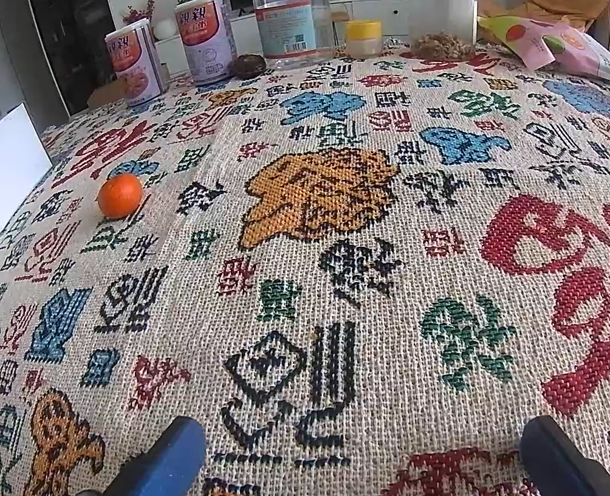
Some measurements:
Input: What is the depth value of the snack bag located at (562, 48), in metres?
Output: 0.314 metres
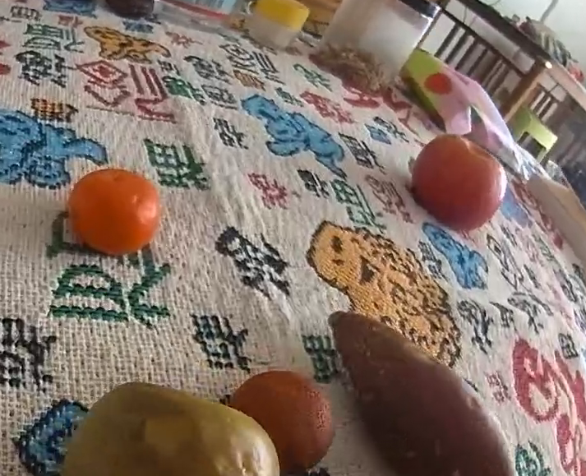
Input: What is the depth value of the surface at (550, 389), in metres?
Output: 0.287 metres
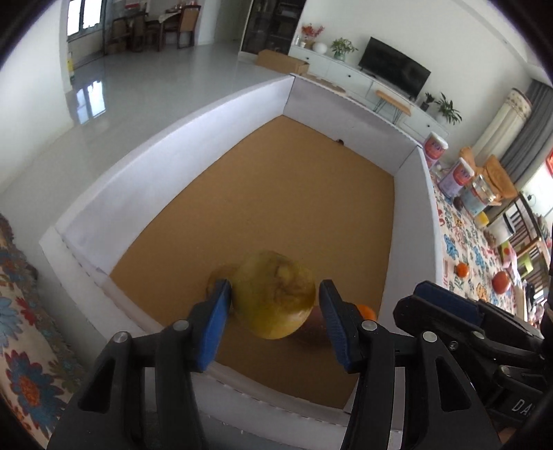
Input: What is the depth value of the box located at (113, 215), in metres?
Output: 0.152 metres
